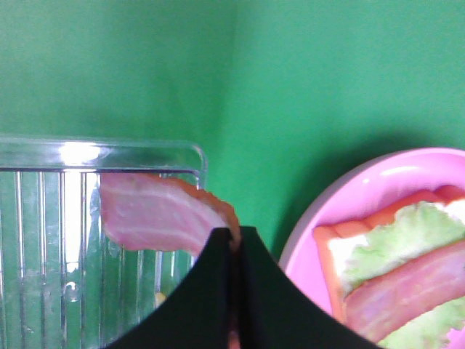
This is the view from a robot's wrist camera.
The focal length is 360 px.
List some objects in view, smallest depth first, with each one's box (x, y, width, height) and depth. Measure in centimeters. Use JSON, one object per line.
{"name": "clear plastic tray", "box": [0, 137, 206, 212], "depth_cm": 21.5}
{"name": "bread slice", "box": [313, 185, 152, 139], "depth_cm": 23.3}
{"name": "green lettuce leaf", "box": [341, 201, 124, 91], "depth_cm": 24.4}
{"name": "pink plate", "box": [279, 148, 186, 201], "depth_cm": 24.9}
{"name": "green lettuce leaf", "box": [378, 297, 87, 52], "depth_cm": 26.3}

